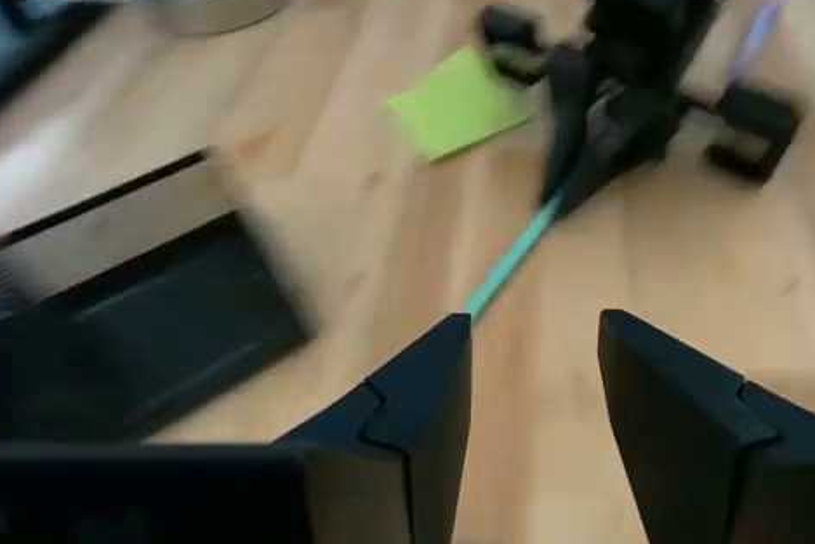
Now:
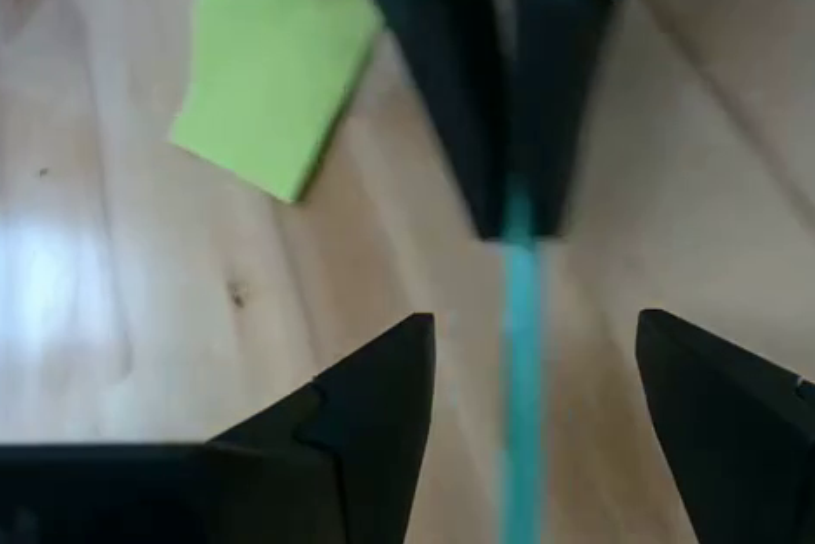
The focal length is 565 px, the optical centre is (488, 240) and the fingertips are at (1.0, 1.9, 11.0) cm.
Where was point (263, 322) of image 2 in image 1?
[379, 197]
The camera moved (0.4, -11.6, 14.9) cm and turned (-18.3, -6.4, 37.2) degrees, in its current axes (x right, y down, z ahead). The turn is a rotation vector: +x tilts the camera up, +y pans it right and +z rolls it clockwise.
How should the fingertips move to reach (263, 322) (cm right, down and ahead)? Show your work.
Match in image 1: (379, 197)
Lens distortion: small
Corrected for the turn = (379, 197) rotated by (18.3, 6.4, -37.2) degrees = (373, 81)
Disparity in y = 81 − 322 = -241 px
Pixels from centre = 81 − 240 = -159 px
Depth = (focal length × move down − pixels from centre × move ahead) / disparity = (565 × (-11.6) − (-159) × 14.9) / (-241) = (-6554 − (-2369.1)) / (-241) = -4184.9 / (-241) = 17.4 cm
Right of the camera = (x − centre x) × depth / focal length = (263 − 488) × 17.4 / 565 = -6.9 cm
Down from the camera = (y − centre y) × depth / focal length = (322 − 240) × 17.4 / 565 = 2.5 cm
Offset = (right, down, depth) − fingertips = (-6.9, 2.5, 17.4) − (1.0, 1.9, 11.0) = (-7.9, 0.6, 6.4) cm
Between the fingers? no
